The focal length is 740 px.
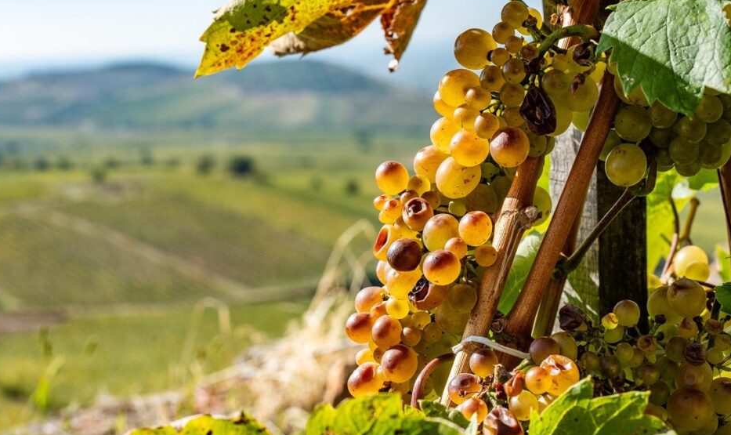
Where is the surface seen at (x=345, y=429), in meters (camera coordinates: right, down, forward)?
(-0.01, 0.09, 0.30)

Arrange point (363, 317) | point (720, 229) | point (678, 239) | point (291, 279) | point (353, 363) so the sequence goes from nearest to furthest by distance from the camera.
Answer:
point (363, 317) → point (678, 239) → point (353, 363) → point (720, 229) → point (291, 279)

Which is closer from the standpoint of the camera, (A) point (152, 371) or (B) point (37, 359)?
(A) point (152, 371)

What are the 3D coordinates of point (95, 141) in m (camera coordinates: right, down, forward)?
(-21.76, -6.12, 59.64)

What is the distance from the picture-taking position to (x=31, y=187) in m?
35.4

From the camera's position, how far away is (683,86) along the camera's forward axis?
0.36 m

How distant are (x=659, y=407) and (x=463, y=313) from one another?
12 cm

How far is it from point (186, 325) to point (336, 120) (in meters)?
46.7

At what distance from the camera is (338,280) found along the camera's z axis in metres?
3.34

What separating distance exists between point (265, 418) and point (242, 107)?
68567 mm

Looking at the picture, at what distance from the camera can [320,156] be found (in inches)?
1953

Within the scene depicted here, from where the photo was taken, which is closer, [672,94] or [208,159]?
[672,94]

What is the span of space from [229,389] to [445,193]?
2.41m

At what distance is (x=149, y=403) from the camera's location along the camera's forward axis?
2687mm

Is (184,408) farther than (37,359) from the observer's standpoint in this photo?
No

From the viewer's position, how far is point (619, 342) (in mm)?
413

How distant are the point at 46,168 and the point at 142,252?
17562mm

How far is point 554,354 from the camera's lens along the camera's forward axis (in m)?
0.36

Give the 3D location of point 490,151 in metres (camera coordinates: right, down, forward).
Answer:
(0.07, -0.03, 0.39)

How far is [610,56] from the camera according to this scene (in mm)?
369

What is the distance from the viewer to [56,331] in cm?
2160

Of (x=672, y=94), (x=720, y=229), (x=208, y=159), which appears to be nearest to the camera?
(x=672, y=94)

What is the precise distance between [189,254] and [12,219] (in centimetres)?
826
